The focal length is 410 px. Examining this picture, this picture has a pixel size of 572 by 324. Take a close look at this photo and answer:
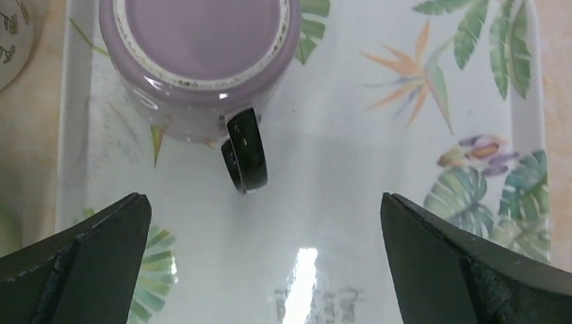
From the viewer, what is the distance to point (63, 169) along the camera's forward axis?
0.711 feet

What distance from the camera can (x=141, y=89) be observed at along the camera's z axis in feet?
0.520

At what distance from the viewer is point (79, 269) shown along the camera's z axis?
9.1 cm

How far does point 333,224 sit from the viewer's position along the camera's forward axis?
0.260 metres

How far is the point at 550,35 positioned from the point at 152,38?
305mm

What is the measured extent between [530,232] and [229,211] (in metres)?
0.207

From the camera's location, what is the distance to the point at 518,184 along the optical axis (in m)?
0.294

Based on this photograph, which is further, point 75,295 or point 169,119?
point 169,119

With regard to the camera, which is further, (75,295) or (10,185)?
(10,185)

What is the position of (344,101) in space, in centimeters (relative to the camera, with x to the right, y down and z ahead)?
(3.7, -3.9, 26.6)

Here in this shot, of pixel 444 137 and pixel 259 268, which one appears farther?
pixel 444 137

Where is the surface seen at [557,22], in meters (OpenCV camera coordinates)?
(0.208, -0.108, 0.319)

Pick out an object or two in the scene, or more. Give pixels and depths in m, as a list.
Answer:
- lilac mug (197,20): 0.161 m

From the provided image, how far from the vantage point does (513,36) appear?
29.9cm

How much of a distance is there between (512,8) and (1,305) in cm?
34.2

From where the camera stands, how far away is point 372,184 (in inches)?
10.53

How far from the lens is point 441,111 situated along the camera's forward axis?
0.283m

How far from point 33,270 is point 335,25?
236 millimetres
